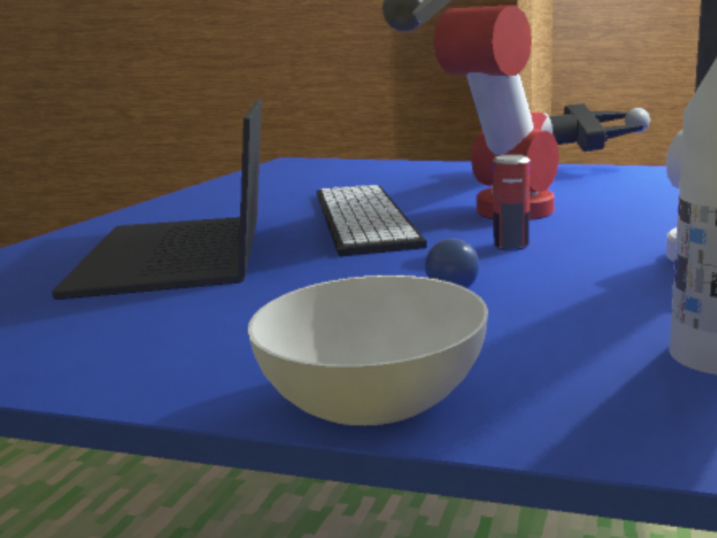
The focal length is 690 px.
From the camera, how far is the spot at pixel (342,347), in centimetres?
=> 66.4 centimetres
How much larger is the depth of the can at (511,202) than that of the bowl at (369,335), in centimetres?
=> 29.0 centimetres
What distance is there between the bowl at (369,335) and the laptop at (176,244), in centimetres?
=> 50.9 centimetres
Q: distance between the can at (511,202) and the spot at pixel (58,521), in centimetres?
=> 125.6 centimetres
